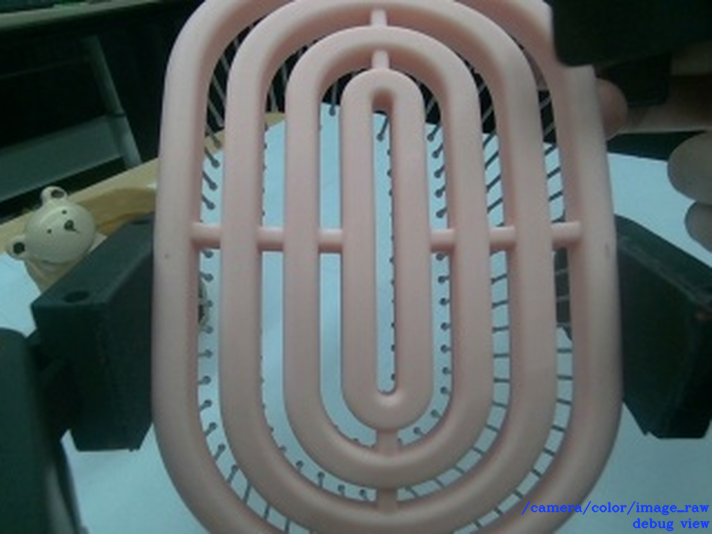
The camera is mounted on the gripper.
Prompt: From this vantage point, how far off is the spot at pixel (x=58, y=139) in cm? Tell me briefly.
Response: Somewhere near 160.4 centimeters.

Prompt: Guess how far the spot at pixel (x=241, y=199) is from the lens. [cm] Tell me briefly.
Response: Estimated at 7.2 centimeters.

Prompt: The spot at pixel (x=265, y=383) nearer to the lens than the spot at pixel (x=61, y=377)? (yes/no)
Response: No.

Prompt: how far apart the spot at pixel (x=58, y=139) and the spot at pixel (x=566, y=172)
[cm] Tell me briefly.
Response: Best guess: 188.8 centimeters.

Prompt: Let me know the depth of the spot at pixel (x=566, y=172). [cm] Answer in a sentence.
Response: The spot at pixel (x=566, y=172) sits about 7.7 centimeters away.

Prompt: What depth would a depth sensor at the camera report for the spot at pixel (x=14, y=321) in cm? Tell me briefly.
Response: Depth: 30.8 centimeters.

